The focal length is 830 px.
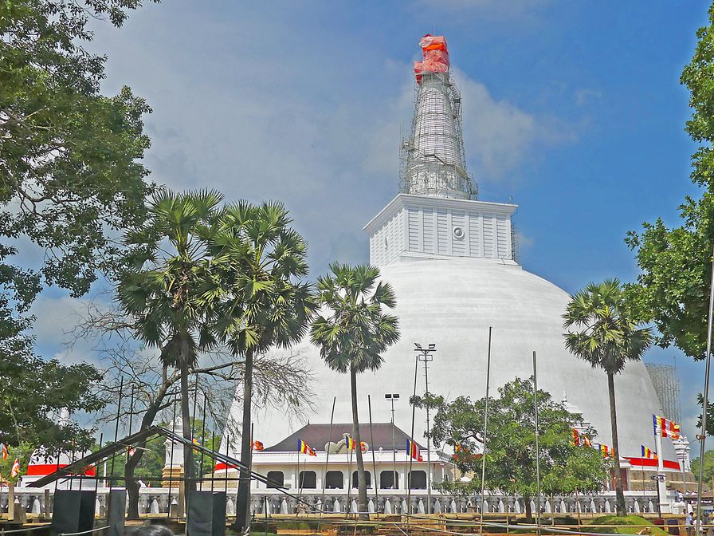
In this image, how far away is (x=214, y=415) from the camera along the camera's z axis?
28.6 m

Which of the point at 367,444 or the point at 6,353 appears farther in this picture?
the point at 367,444

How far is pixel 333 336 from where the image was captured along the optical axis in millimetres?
38967

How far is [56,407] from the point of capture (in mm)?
18809

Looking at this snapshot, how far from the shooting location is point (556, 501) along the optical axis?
43707 millimetres

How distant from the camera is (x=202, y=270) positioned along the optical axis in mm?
26822

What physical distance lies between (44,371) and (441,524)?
14354 millimetres

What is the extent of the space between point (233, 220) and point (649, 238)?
584 inches

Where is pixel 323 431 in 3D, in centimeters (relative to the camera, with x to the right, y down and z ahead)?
(-216, 1047, 5315)

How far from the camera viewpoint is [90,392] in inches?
858

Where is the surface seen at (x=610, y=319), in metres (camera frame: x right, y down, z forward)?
(13.14, 2.67, 42.87)

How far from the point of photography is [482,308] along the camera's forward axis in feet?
217

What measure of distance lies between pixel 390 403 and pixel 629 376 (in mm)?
20937

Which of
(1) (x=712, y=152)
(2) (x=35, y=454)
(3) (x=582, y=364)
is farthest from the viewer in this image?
(3) (x=582, y=364)

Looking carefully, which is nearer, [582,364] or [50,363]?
[50,363]

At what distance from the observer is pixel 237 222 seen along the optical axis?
29.2 metres

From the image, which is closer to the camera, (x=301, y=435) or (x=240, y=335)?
(x=240, y=335)

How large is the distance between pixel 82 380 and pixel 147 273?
5.90 metres

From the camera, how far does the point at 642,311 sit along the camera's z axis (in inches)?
760

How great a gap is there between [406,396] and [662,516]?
22972mm

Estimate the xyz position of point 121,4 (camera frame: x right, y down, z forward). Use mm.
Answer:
(-5456, -6104, 19361)

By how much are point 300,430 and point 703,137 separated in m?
38.8

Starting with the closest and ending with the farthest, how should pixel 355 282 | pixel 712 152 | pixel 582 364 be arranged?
pixel 712 152 < pixel 355 282 < pixel 582 364
